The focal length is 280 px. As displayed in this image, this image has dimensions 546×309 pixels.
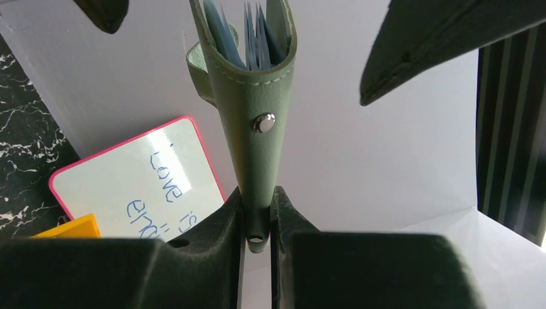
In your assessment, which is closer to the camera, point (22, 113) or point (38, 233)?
point (38, 233)

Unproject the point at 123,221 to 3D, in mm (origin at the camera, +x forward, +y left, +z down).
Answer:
(556, 301, 129)

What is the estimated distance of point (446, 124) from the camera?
0.77 m

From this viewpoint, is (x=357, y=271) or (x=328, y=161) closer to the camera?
(x=357, y=271)

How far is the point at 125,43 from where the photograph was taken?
549mm

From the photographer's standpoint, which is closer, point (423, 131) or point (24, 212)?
point (24, 212)

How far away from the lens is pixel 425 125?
0.76 metres

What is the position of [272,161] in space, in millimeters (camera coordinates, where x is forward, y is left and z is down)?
(91, 0, 1)

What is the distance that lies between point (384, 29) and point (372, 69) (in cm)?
1.3

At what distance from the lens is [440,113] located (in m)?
0.75

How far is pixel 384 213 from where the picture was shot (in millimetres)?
858

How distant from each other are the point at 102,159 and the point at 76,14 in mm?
275

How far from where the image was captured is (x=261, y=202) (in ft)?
0.35

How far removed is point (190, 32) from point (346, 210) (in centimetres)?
61.6

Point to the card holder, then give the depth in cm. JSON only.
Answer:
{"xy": [254, 129], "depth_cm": 7.8}

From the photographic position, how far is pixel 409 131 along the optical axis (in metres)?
0.76

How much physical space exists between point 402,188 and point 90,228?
782 mm

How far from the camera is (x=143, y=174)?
577 millimetres
